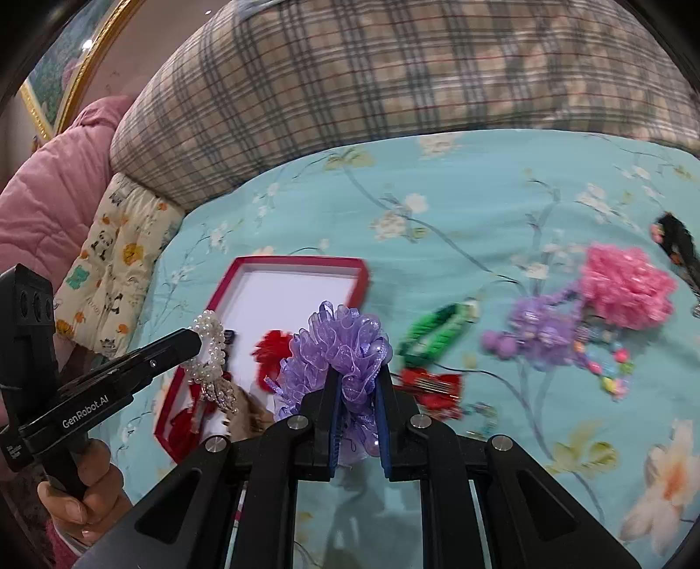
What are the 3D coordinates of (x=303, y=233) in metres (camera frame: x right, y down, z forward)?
(-0.069, -0.089, 0.351)

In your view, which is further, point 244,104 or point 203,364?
point 244,104

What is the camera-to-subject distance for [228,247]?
1.347 ft

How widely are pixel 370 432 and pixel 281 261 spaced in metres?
0.266

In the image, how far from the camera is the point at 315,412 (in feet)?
0.277

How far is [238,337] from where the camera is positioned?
0.313 meters

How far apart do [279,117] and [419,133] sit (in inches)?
8.84

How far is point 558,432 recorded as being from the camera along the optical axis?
134 mm

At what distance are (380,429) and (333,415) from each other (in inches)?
0.66

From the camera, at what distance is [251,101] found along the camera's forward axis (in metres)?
0.327

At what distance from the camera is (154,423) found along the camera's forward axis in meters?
0.288

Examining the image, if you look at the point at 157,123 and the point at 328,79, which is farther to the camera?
the point at 157,123

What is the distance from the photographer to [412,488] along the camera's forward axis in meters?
0.167

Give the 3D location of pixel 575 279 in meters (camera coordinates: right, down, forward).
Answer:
(0.197, -0.019, 0.182)

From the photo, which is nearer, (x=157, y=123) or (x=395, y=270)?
(x=395, y=270)

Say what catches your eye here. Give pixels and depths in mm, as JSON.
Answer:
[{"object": "purple scrunchie", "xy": [341, 346], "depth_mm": 112}]

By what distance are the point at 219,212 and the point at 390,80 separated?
1.281 ft

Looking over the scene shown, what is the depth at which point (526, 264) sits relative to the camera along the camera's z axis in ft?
0.709
